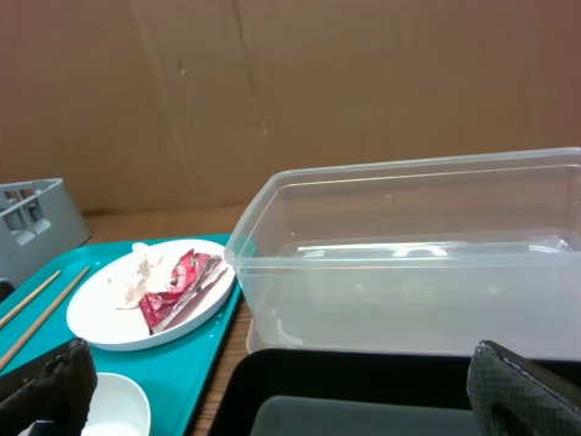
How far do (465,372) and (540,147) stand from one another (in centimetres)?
42.7

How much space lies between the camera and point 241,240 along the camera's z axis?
0.33 metres

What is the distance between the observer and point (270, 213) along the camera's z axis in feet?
1.31

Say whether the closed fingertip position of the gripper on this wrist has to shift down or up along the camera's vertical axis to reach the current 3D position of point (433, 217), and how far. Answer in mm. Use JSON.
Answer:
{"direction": "up", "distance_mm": 35}

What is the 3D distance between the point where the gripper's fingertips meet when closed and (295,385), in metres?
0.22

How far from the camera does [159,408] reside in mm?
305

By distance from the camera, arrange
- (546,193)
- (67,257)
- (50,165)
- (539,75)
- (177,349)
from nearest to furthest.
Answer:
1. (177,349)
2. (546,193)
3. (539,75)
4. (67,257)
5. (50,165)

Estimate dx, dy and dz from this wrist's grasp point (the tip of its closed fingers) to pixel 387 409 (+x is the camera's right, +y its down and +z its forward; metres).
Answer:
(0.070, 0.098, 0.178)

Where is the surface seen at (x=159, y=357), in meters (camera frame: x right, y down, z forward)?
(-0.121, 0.128, 0.356)

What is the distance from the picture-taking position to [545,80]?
510 mm

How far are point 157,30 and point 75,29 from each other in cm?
13.0

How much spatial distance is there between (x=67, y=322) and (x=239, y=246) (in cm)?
25.0

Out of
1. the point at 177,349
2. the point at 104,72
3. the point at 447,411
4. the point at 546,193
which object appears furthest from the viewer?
the point at 104,72

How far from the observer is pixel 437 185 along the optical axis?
419mm

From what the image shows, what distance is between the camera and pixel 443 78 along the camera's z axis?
1.727 feet

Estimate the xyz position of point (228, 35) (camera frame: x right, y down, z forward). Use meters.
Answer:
(-0.087, -0.253, 0.540)

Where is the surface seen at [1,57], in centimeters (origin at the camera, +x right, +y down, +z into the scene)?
(-45.8, -25.4, 60.3)

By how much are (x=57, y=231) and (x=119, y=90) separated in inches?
9.47

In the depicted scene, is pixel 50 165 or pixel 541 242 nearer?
pixel 541 242

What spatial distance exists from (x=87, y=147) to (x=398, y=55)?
20.35 inches

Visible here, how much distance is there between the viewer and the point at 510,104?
529 mm

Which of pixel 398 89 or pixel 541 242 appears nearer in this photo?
pixel 541 242

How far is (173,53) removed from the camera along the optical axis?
1.841 ft

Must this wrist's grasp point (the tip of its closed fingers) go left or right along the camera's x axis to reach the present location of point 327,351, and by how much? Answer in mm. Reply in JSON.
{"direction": "right", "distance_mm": 29}

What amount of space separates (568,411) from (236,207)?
23.81 inches

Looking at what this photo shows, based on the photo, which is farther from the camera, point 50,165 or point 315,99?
point 50,165

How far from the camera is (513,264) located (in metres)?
0.25
